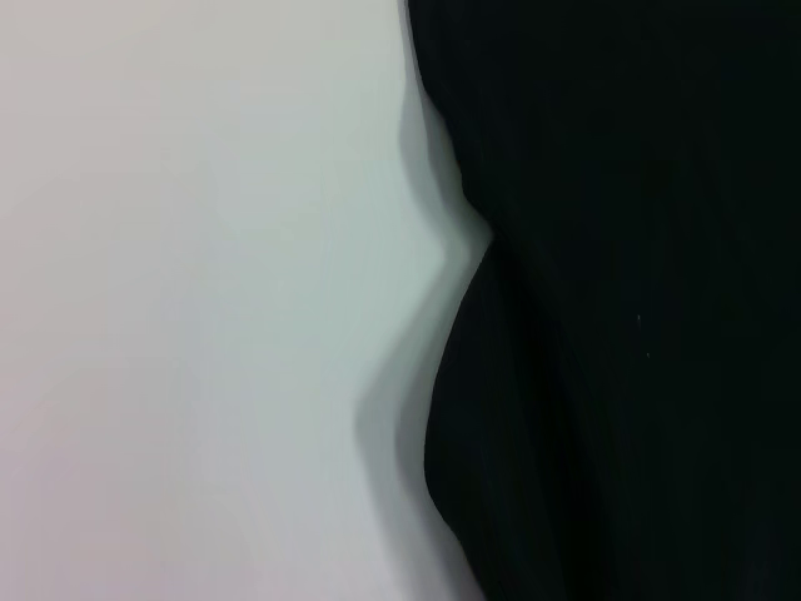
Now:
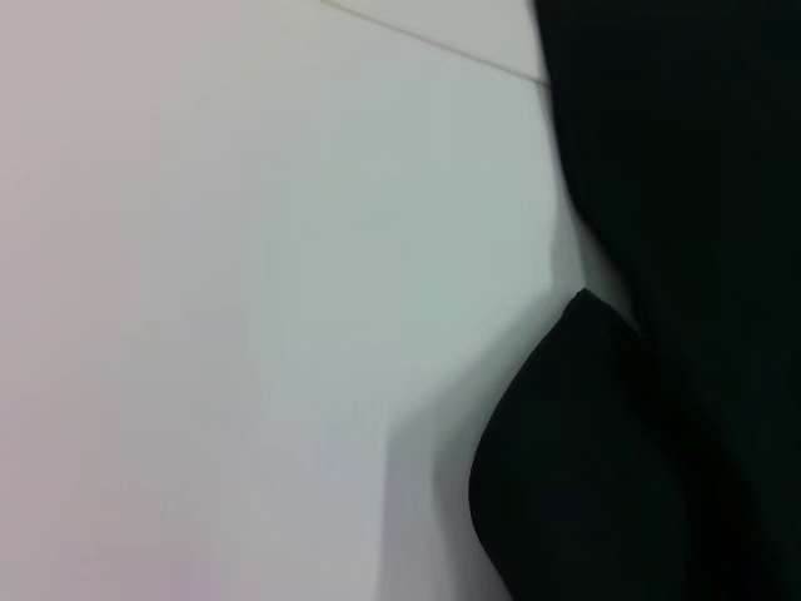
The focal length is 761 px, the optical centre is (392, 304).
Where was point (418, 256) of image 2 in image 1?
[224, 162]
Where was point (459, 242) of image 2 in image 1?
[279, 142]
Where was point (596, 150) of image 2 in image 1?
[454, 20]
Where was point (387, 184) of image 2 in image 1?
[185, 78]
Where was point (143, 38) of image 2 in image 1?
out of view
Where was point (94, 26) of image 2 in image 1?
out of view
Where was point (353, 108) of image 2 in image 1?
out of view
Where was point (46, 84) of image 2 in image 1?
out of view
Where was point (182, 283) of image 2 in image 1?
out of view
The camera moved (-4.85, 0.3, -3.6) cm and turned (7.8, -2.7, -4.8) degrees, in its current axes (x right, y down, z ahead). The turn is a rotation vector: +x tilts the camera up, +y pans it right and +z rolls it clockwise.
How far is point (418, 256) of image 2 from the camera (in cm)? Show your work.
Match in image 1: (224, 162)
Lens distortion: small
Without the rotation = (224, 162) rotated by (-7.8, 2.7, 4.8) degrees = (272, 256)
Shift in x = 272 − 418 = -146 px
Pixels from centre = 272 − 392 = -120 px
Depth = (focal length × move right − pixels from centre × move ahead) / shift = (761 × (-4.85) − (-120) × (-3.6)) / (-146) = (-3690.85 − 432) / (-146) = -4122.85 / (-146) = 28.2 cm
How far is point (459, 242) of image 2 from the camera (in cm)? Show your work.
Match in image 1: (279, 142)
Lens distortion: small
Without the rotation = (279, 142) rotated by (-7.8, 2.7, 4.8) degrees = (327, 241)
Shift in x = 327 − 459 = -132 px
Pixels from centre = 327 − 392 = -65 px
Depth = (focal length × move right − pixels from centre × move ahead) / shift = (761 × (-4.85) − (-65) × (-3.6)) / (-132) = (-3690.85 − 234) / (-132) = -3924.85 / (-132) = 29.7 cm
